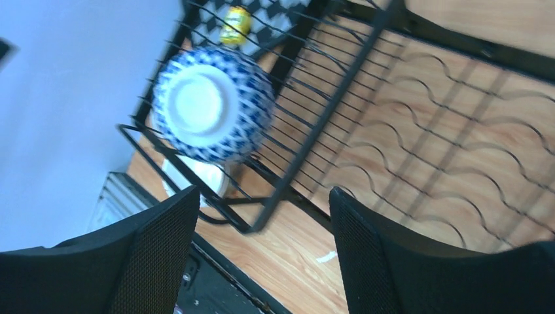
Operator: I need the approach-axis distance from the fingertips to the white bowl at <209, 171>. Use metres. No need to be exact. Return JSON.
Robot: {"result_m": 0.21}
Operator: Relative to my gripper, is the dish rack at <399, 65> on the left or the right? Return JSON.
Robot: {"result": "right"}
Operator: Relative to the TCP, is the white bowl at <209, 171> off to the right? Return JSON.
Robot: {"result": false}
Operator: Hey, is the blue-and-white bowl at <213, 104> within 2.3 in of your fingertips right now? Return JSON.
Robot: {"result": false}
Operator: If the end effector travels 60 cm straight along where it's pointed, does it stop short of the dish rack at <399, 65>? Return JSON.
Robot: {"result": false}
